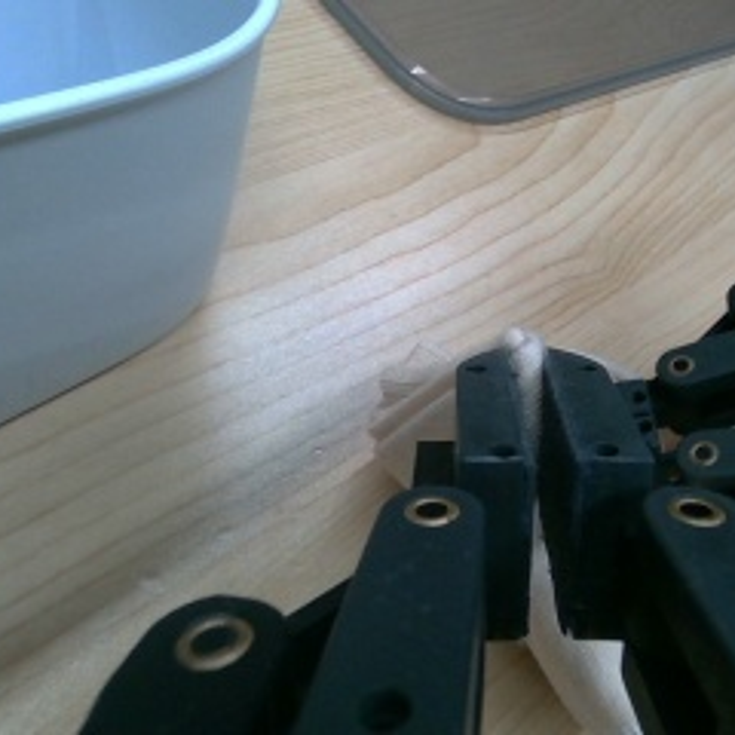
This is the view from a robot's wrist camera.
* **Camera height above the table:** 14 centimeters
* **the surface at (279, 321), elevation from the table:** 0 centimeters
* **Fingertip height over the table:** 5 centimeters
